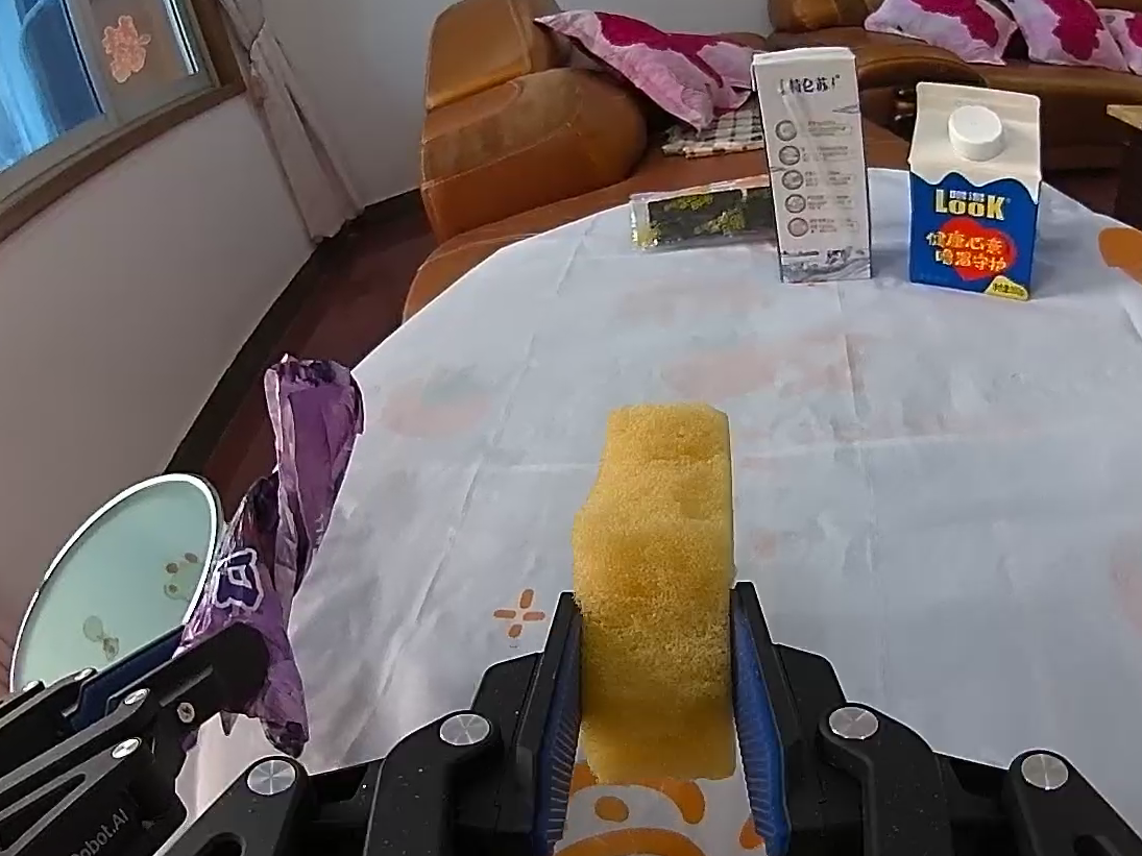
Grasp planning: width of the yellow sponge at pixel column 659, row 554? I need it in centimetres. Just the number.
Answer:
2.8
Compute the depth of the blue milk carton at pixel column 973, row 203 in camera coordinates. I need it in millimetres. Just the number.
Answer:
290
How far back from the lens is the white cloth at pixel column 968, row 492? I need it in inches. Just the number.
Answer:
8.8
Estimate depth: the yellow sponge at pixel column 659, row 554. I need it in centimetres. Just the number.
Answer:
11.7
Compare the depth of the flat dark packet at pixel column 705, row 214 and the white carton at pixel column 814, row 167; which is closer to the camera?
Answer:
white carton
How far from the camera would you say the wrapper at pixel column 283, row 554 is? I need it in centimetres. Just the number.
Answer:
17.9
